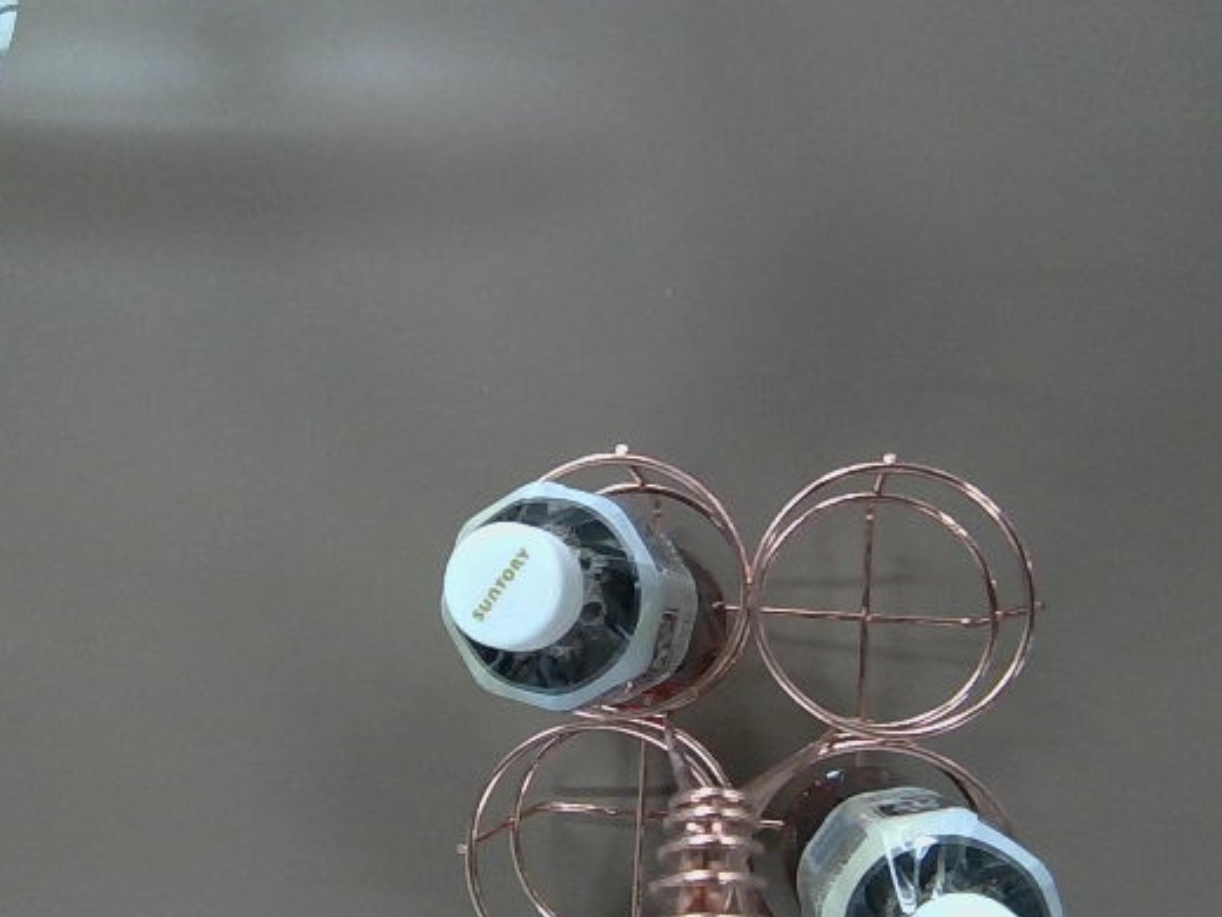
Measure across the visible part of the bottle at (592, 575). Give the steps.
Physical size: about 6.0 cm
Opposite edges: (552, 708), (616, 501)
Size in pixels = sqrt((616 - 552)^2 + (708 - 501)^2) = 217 px
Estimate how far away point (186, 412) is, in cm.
49.2
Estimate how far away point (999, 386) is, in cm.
47.2
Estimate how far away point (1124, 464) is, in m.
0.466
